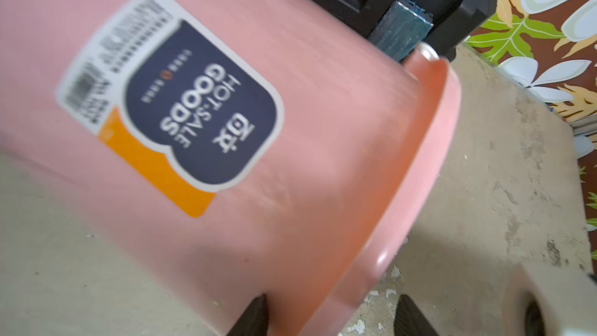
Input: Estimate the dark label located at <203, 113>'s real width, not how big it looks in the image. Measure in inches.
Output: 2.7 in
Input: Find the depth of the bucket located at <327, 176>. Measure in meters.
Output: 0.089 m
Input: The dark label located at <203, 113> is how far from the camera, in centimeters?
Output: 8.9 cm
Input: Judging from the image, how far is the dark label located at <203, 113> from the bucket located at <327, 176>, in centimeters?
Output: 4.8 cm
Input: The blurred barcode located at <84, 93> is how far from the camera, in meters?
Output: 0.089 m
